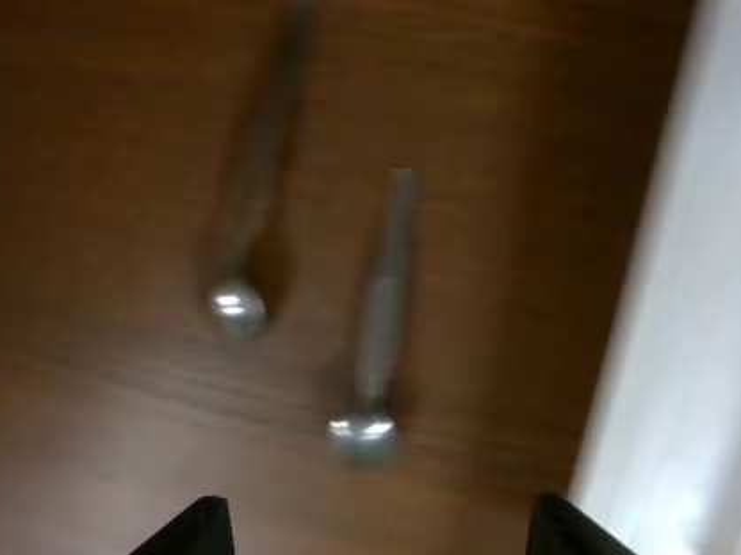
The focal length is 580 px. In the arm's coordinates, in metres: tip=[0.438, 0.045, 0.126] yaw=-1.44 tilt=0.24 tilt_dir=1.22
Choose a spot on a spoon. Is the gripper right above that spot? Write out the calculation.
Spoon: pixel (237, 308)
Going straight down, the gripper lands at: (457, 294)
Gap right in the picture ≈ -0.089 m
Gap up in the picture ≈ -0.012 m
Picture right, in the arm's axes = (cos(yaw), sin(yaw)) = (cos(-1.44), sin(-1.44)) = (0.130, -0.991)
Picture up, in the arm's axes = (-sin(yaw), cos(yaw)) = (0.991, 0.130)
Move = gap right · picture right + gap up · picture up = -0.089 · (0.130, -0.991) + (-0.012) · (0.991, 0.130) = (-0.023, 0.087) m
New position = tip + move = (0.438, 0.045) + (-0.023, 0.087) = (0.415, 0.132) m
Length of the move = √((-0.023)² + 0.087²) = 0.090 m
Lined up (within 0.02 m)? 0.090 ≥ 0.02, so no
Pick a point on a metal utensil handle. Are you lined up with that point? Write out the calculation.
Metal utensil handle: pixel (385, 305)
Going straight down, the gripper lands at: (457, 294)
Gap right in the picture ≈ -0.027 m
Gap up in the picture ≈ -0.007 m
Picture right, in the arm's axes = (cos(yaw), sin(yaw)) = (cos(-1.44), sin(-1.44)) = (0.130, -0.991)
Picture up, in the arm's axes = (-sin(yaw), cos(yaw)) = (0.991, 0.130)
Move = gap right · picture right + gap up · picture up = -0.027 · (0.130, -0.991) + (-0.007) · (0.991, 0.130) = (-0.010, 0.026) m
New position = tip + move = (0.438, 0.045) + (-0.010, 0.026) = (0.428, 0.071) m
Length of the move = √((-0.010)² + 0.026²) = 0.028 m
Lined up (within 0.02 m)? 0.028 ≥ 0.02, so no
